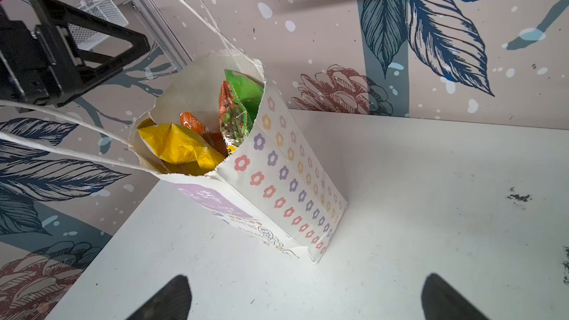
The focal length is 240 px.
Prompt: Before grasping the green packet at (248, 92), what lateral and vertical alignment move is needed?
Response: 77 mm left and 16 mm up, roughly.

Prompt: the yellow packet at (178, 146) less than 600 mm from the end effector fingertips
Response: Yes.

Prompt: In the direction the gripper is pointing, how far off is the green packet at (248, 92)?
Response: 244 mm more.

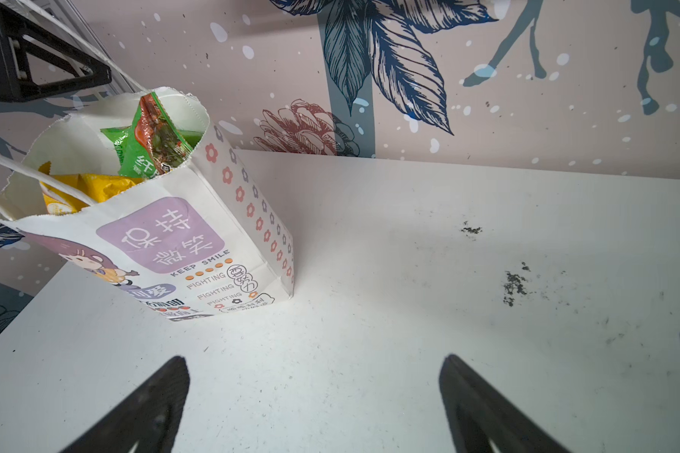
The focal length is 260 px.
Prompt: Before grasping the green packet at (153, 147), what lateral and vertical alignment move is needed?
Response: 157 mm left and 39 mm up, roughly.

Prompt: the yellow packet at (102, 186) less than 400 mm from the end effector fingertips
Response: Yes.

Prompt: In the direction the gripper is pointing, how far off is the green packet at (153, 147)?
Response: 187 mm more.

